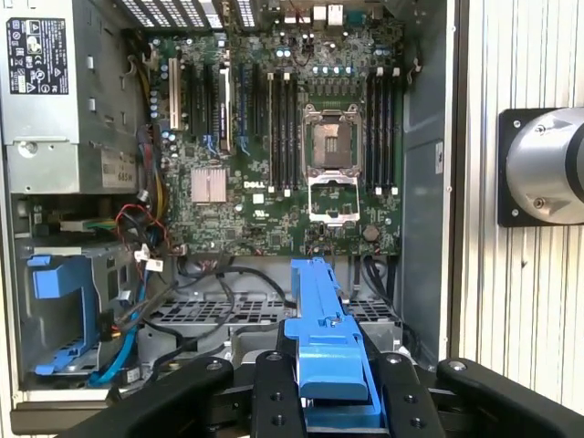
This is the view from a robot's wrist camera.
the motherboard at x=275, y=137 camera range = 462 mm.
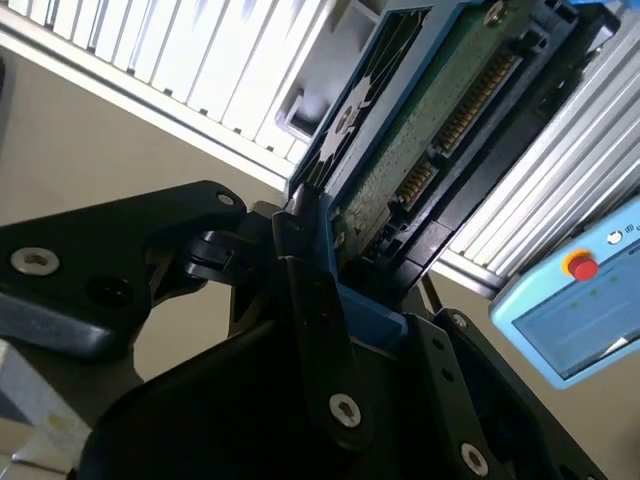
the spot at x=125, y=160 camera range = 1291 mm.
